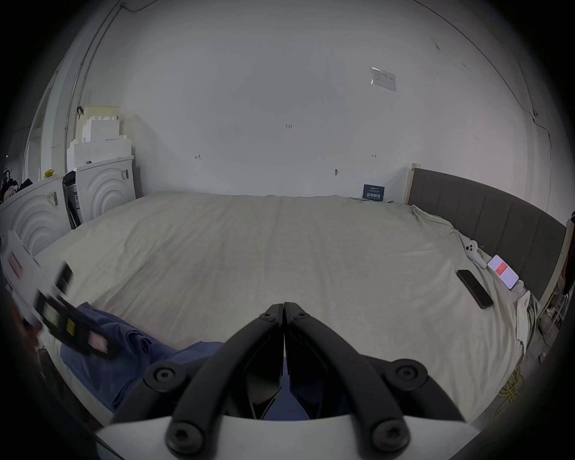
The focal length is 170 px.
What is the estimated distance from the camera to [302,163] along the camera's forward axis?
3.485 feet

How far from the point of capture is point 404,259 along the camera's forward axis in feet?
1.357

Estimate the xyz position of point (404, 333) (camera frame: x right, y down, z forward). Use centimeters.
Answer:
(20.2, 17.8, 21.5)

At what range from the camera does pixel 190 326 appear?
214 mm

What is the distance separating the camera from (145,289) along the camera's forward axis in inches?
10.09

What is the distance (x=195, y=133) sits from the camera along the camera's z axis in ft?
3.141

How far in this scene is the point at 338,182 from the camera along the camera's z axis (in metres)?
1.108

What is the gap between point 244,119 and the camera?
3.078 ft

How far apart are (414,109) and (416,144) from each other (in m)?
0.293

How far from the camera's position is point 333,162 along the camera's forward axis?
41.52 inches

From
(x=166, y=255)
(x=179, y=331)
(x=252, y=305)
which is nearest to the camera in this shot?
(x=179, y=331)

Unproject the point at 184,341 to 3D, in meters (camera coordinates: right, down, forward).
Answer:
(-0.153, 0.165, 0.188)

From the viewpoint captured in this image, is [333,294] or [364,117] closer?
[333,294]

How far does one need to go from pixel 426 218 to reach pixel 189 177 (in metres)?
1.547

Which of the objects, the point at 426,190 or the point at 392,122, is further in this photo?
the point at 392,122

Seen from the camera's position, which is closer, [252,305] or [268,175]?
[252,305]

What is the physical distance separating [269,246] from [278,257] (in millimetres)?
58

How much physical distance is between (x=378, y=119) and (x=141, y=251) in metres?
1.450

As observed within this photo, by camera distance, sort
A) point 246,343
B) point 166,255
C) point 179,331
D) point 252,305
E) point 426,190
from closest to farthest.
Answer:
point 246,343 < point 179,331 < point 252,305 < point 166,255 < point 426,190

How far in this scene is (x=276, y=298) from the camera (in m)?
0.293

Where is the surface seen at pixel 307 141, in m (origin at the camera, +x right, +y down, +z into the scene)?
(0.130, -0.577, 1.002)

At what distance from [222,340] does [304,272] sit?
21.8 centimetres

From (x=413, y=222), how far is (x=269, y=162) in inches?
36.06
